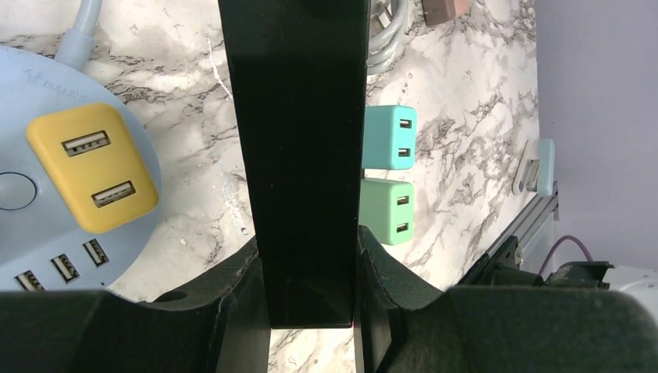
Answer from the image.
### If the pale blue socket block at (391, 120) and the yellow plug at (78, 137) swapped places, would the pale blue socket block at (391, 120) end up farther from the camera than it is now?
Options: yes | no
no

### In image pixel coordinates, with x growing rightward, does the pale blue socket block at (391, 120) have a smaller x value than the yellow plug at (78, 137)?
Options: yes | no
no

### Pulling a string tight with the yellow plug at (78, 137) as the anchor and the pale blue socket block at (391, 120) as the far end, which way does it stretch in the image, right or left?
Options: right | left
right

